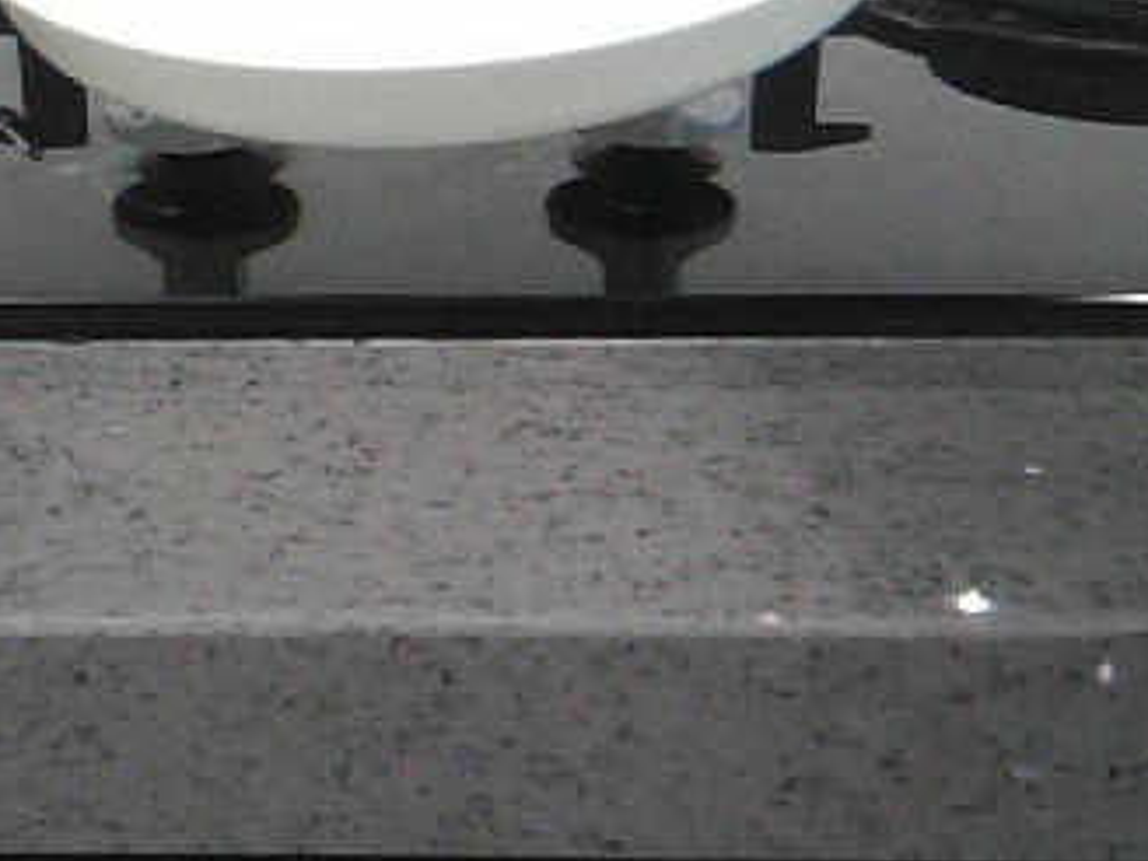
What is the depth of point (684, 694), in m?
0.234
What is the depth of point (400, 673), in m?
0.234
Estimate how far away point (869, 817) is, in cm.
24.2
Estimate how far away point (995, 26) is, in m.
0.461
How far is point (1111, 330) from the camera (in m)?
0.309
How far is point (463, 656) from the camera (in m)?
0.232
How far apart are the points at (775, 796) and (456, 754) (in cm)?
4.5
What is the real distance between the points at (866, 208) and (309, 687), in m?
0.307
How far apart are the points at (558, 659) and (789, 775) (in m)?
0.038
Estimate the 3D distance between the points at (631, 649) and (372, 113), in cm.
9.1
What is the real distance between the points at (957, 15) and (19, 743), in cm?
34.0
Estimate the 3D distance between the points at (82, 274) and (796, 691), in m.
0.673
